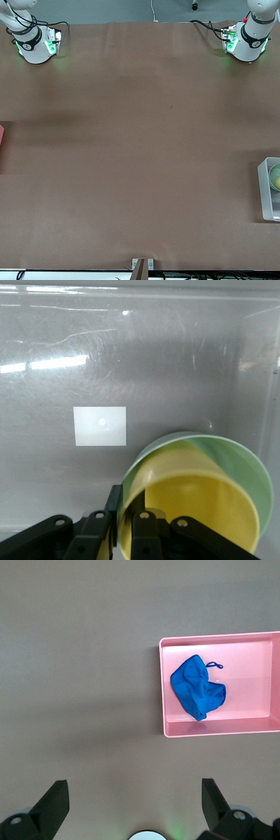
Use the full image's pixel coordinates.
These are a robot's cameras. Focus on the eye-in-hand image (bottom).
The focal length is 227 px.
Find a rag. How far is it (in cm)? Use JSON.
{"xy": [198, 687], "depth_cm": 58.4}
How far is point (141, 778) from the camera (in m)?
0.69
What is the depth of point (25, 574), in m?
0.59
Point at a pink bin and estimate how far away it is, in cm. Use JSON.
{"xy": [230, 729], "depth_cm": 57.6}
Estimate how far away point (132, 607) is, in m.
0.60
